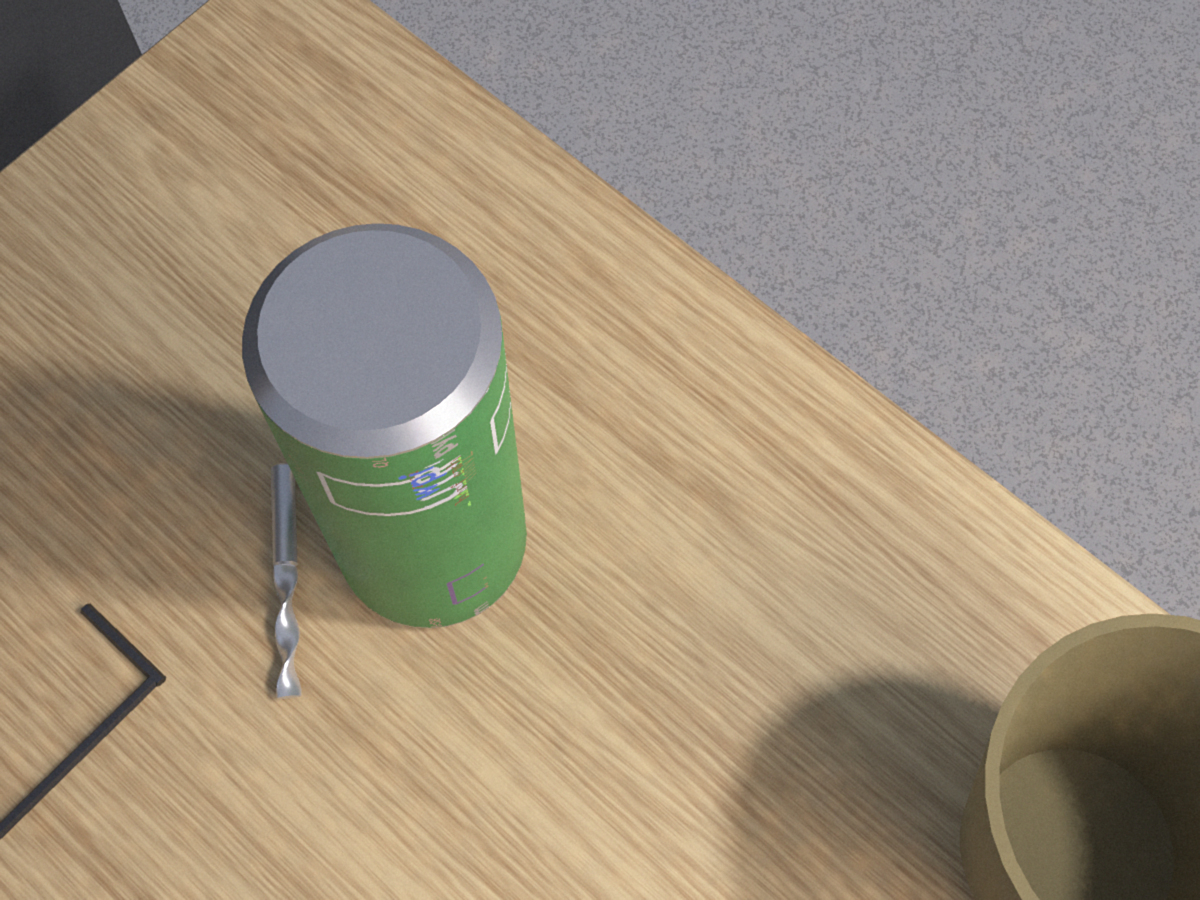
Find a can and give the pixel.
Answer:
[394,416]

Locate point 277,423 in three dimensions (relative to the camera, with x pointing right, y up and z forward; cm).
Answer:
(-6.4, 0.5, 30.5)

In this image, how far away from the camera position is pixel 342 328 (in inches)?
12.16

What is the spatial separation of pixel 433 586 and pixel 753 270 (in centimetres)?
95.4

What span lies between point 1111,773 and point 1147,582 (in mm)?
849

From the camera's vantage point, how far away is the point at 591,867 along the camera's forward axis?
1.311 feet

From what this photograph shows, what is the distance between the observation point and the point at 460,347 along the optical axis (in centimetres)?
30.8

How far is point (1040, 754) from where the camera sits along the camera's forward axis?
407mm

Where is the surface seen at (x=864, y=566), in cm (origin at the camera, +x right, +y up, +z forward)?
(7.4, -3.3, 43.1)

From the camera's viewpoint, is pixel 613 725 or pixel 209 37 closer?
pixel 613 725

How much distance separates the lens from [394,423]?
301 mm

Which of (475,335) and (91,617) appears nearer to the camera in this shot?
(475,335)

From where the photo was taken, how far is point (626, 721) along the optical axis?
41.4 centimetres

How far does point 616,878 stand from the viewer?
399 millimetres

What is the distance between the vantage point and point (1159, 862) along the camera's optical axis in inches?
15.62

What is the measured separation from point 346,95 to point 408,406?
21.9 cm

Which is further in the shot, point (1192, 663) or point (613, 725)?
point (613, 725)

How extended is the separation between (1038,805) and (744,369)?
0.482ft
